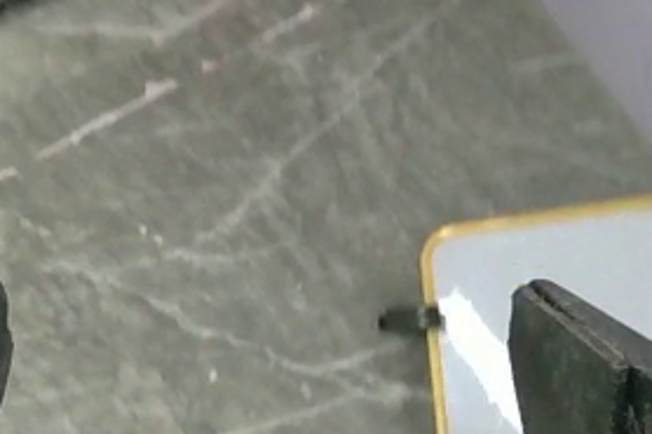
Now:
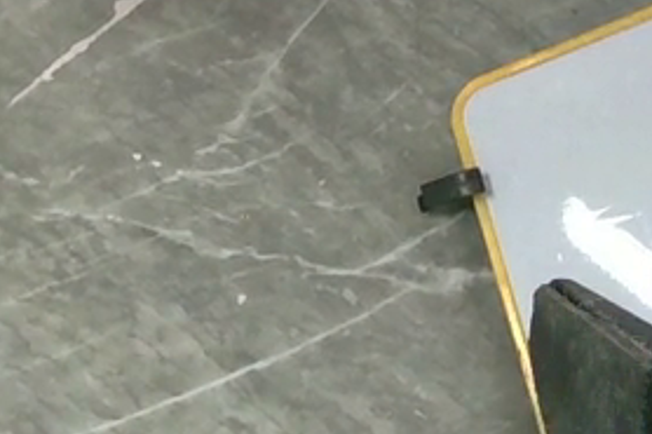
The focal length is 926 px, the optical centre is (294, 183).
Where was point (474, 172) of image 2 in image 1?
[433, 309]
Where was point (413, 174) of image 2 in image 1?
[377, 294]
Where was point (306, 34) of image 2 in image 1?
[307, 149]
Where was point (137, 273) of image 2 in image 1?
[125, 335]
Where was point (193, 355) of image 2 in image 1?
[163, 419]
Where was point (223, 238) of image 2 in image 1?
[206, 318]
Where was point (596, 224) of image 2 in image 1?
hidden
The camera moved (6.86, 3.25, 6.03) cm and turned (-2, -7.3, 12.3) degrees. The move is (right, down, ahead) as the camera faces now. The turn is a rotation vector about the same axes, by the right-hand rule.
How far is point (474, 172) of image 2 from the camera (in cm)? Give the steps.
Same point in image 1: (433, 309)
Lens distortion: small
With the camera's turn undone = (433, 309) rotated by (2, 7.3, -12.3) degrees = (576, 234)
Disparity in x = 576 - 474 = 102 px
Pixels from centre = 576 - 294 = 282 px
Depth = (focal length · move right - pixels from centre · move ahead) / disparity = (926 · 6.86 - 282 · 6.03) / 102 = (6352.36 - 1700.46) / 102 = 4651.9 / 102 = 45.6 cm
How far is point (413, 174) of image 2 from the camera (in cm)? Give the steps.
Same point in image 1: (377, 294)
Lens distortion: small
With the camera's turn undone = (377, 294) rotated by (2, 7.3, -12.3) degrees = (515, 230)
Disparity in x = 515 - 413 = 102 px
Pixels from centre = 515 - 294 = 221 px
Depth = (focal length · move right - pixels from centre · move ahead) / disparity = (926 · 6.86 - 221 · 6.03) / 102 = (6352.36 - 1332.63) / 102 = 5019.73 / 102 = 49.2 cm
